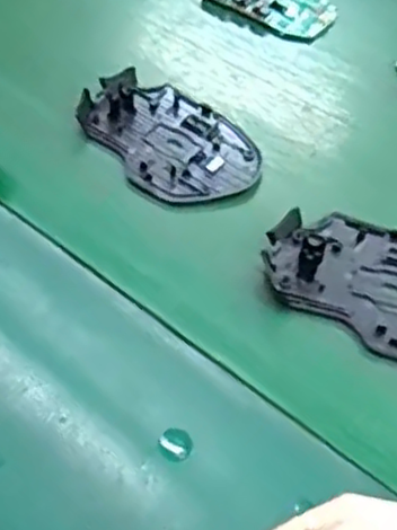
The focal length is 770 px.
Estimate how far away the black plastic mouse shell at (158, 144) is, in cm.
45.8
